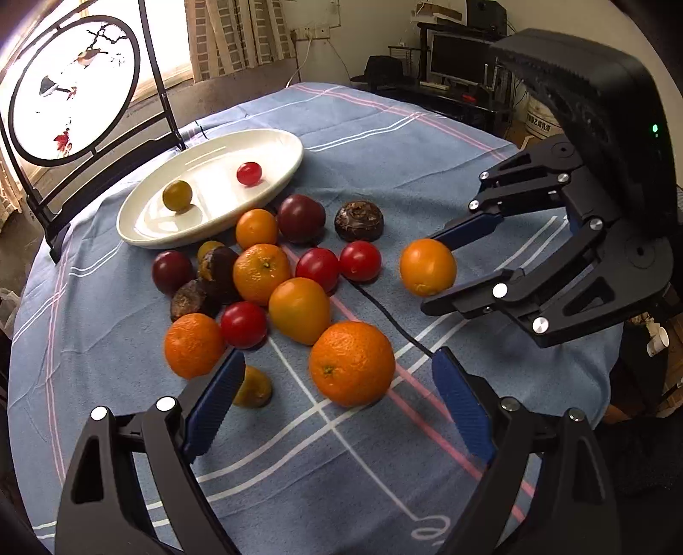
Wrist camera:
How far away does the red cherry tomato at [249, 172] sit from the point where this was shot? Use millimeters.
268 millimetres
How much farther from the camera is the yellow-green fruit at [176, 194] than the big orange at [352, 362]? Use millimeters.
132 millimetres
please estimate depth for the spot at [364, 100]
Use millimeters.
477 millimetres
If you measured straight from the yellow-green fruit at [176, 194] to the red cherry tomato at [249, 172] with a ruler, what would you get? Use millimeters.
90 millimetres
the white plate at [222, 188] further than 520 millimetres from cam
no
